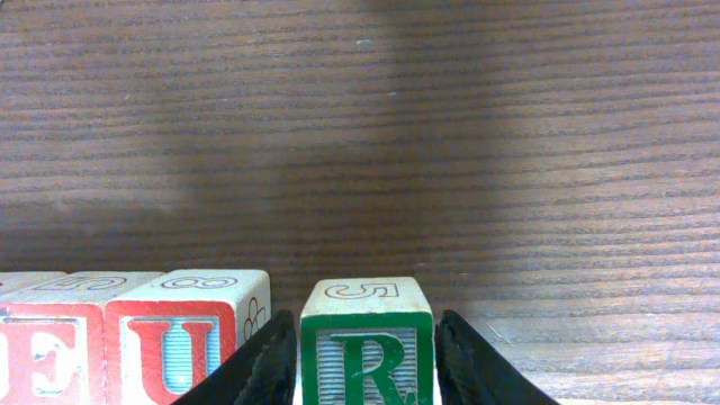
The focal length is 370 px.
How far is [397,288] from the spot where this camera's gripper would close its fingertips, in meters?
0.01

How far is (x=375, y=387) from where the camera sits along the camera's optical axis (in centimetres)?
7.8

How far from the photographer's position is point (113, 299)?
81 mm

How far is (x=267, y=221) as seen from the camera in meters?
0.11

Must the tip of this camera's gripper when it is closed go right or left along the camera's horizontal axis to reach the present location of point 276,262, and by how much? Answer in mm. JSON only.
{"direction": "left", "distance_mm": 25}

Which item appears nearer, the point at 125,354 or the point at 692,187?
the point at 125,354

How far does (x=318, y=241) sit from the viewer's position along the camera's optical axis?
110 mm

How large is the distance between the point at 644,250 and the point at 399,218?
75 mm

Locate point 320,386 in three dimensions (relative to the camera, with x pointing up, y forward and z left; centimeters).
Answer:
(-3.9, 7.7, 0.9)

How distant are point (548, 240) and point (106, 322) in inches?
4.64

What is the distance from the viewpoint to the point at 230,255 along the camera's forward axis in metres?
0.11

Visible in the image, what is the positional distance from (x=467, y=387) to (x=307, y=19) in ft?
0.34

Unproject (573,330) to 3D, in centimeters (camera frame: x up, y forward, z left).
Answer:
(-3.9, 11.1, -6.4)

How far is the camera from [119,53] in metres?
0.11

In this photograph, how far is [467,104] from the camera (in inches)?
4.26

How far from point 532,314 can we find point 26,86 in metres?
0.17

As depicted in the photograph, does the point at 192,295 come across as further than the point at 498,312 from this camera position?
No

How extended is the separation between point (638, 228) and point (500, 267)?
4.4 cm

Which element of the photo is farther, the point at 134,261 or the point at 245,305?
the point at 134,261

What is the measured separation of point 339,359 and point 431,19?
0.314 ft

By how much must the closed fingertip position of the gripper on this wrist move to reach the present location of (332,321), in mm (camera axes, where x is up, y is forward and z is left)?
(9, -17, 6)

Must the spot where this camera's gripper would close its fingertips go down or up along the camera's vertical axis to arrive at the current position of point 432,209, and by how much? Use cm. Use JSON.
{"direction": "up", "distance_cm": 3.2}

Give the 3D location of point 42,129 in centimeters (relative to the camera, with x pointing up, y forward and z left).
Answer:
(2.2, 10.8, 9.6)

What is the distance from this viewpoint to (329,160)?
0.357ft

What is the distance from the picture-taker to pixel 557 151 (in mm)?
109
